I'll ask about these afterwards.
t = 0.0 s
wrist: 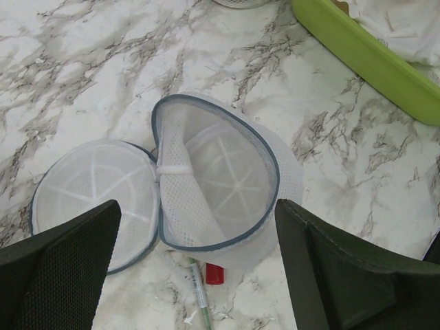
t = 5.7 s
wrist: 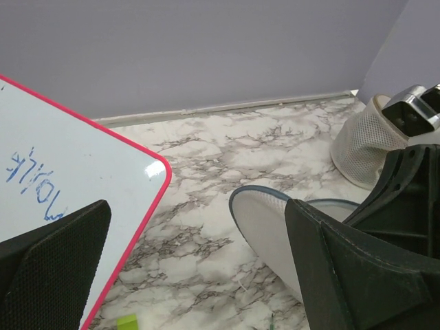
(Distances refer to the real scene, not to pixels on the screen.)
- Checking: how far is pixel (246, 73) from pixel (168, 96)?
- 7.7 inches
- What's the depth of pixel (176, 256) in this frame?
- 18.1 inches
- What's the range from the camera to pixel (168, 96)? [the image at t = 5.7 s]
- 27.1 inches
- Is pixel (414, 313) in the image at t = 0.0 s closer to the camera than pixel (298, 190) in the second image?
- yes
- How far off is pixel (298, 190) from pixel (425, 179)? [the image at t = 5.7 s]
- 13.8 inches
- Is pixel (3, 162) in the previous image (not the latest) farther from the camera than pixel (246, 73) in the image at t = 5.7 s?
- no
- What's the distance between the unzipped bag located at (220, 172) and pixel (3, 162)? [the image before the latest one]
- 10.7 inches
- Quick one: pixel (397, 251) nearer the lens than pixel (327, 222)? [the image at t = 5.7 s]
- yes
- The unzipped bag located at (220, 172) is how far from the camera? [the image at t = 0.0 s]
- 14.9 inches
